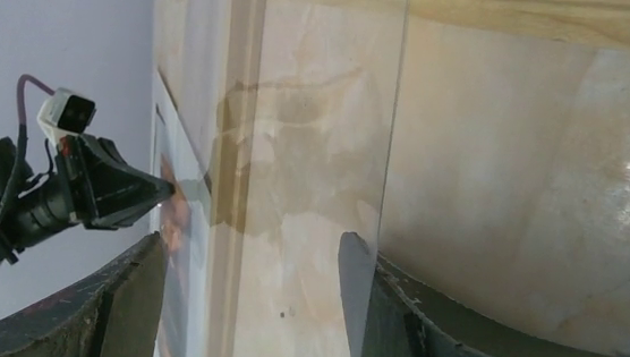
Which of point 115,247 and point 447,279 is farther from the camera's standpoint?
point 115,247

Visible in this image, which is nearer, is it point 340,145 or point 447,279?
point 447,279

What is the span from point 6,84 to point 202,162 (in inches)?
18.57

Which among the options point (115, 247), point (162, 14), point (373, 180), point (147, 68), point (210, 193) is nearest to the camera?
point (373, 180)

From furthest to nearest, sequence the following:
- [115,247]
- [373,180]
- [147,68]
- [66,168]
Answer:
[115,247], [147,68], [66,168], [373,180]

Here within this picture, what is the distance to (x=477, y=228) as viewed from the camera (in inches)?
4.34

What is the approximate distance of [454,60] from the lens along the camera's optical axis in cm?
11.5

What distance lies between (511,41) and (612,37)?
0.02 meters

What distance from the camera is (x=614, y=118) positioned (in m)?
0.08

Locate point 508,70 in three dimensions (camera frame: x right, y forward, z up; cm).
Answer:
(3.8, 10.1, 2.1)

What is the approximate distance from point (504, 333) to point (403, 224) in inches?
2.22

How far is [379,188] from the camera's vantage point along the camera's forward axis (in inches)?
5.71

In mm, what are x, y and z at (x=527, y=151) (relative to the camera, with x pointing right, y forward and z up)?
(40, 98, 5)

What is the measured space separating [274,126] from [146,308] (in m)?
0.12

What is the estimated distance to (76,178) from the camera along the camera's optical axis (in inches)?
18.52

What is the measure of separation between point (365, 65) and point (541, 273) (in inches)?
3.16

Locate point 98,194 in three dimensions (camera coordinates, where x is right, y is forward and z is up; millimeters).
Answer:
(-220, 477, -16)

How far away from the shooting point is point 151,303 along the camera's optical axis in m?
0.12

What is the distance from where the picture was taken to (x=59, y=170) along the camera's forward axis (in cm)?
47.4

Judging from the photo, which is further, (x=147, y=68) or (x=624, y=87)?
(x=147, y=68)

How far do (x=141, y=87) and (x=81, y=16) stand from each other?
130 mm

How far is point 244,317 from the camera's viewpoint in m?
0.28

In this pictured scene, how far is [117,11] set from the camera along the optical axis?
2.228 feet
